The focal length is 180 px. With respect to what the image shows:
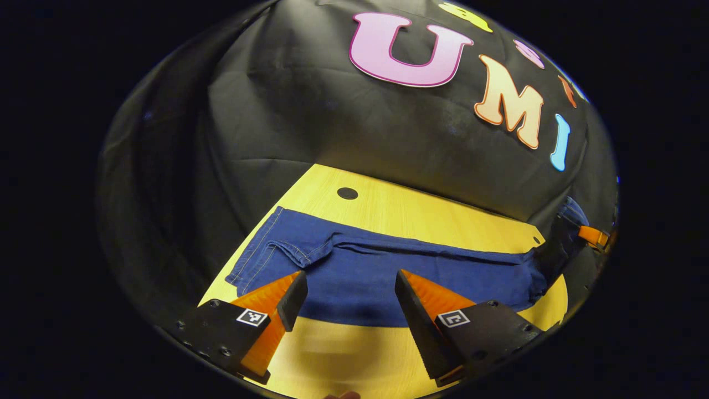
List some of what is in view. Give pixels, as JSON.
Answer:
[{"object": "jeans", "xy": [388, 271]}, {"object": "tabletop", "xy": [421, 213]}]

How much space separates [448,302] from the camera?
0.08 metres

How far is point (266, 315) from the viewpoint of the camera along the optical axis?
0.06 meters
